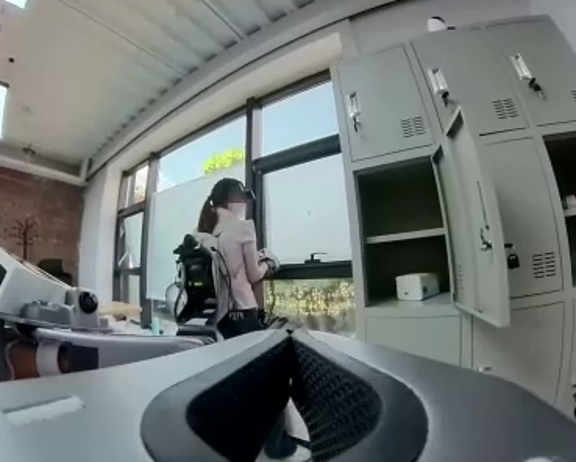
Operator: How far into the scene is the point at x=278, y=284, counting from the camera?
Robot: about 171 cm
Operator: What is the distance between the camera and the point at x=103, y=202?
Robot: about 298 cm
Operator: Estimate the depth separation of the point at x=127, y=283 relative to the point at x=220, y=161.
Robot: about 80 cm
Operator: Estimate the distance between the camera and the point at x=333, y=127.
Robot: about 157 cm
